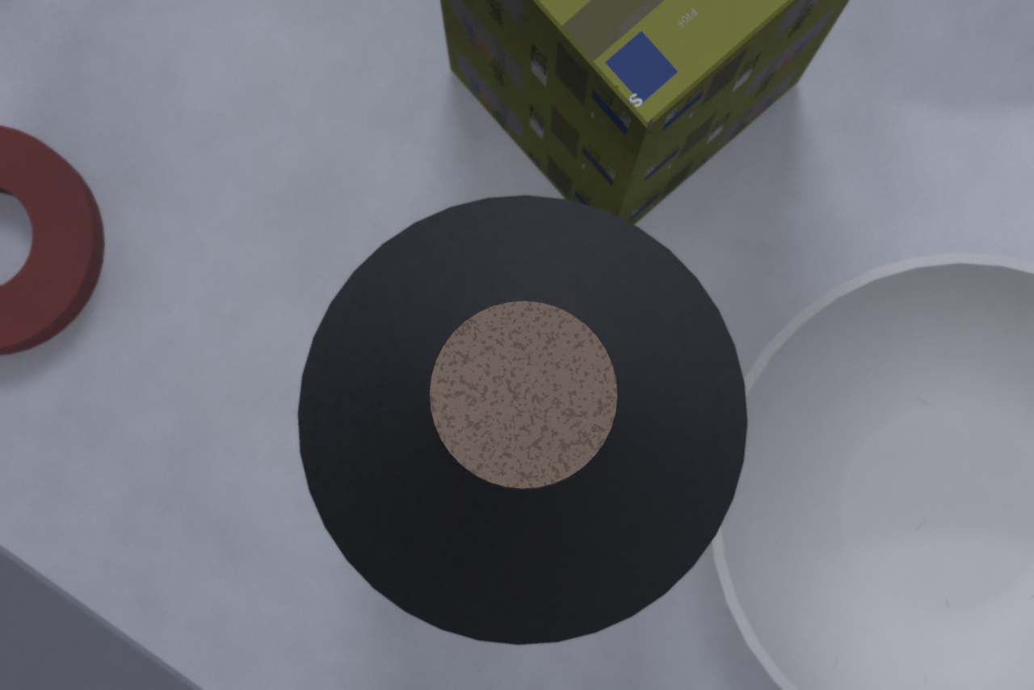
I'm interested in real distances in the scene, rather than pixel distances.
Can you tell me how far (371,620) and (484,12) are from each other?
207mm

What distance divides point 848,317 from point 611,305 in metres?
0.254

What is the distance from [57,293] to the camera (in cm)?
64.6

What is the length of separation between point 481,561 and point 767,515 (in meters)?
0.258

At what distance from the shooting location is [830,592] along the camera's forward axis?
651 mm

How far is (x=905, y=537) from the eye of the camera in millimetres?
655

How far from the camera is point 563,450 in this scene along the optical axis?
1.150 ft

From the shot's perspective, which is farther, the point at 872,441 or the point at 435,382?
the point at 872,441

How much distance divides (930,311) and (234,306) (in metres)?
0.208

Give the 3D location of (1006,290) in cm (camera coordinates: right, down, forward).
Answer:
(14.1, -1.6, 63.4)

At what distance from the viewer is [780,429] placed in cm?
64.4

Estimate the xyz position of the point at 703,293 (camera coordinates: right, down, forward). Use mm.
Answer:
(36, -10, 430)

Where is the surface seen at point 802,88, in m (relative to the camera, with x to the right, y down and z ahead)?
(0.087, -0.078, 0.670)

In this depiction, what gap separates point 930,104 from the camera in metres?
0.670

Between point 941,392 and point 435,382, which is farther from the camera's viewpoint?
point 941,392

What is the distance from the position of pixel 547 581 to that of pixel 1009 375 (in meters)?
0.290

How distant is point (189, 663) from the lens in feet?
2.153

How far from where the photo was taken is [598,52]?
1.527 feet

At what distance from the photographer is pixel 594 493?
1.256 feet

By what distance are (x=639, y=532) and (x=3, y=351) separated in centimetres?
30.6

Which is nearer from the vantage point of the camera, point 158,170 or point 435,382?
point 435,382
